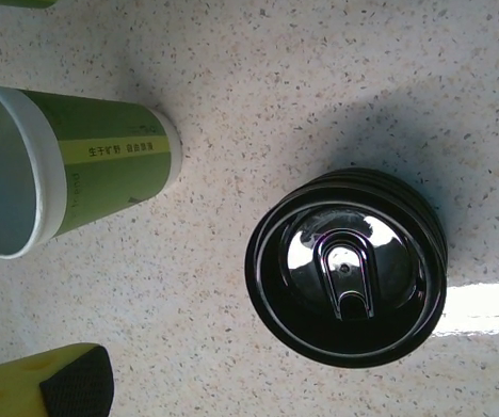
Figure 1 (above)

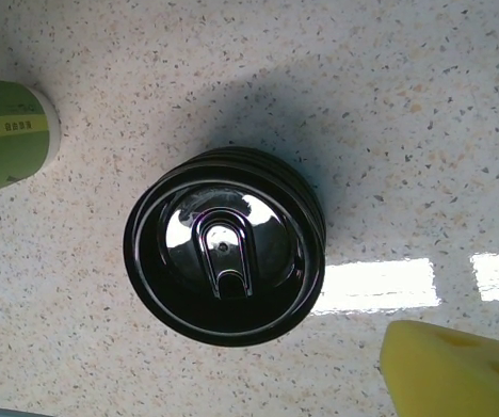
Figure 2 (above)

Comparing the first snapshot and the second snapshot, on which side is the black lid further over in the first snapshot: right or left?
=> right
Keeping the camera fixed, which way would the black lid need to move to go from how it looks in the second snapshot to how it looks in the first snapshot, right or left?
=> right
